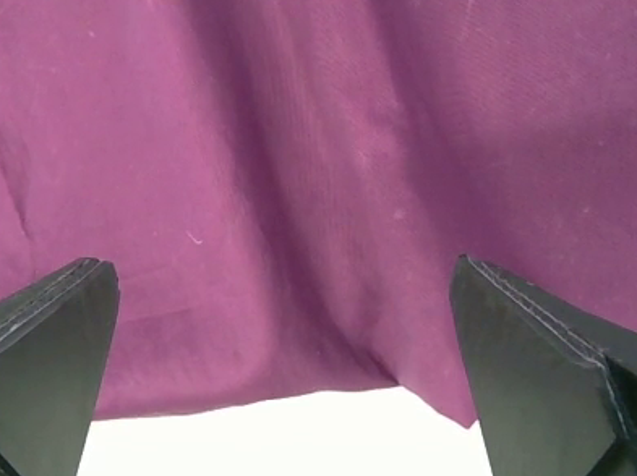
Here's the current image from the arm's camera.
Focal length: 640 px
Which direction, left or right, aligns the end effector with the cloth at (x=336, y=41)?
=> Right
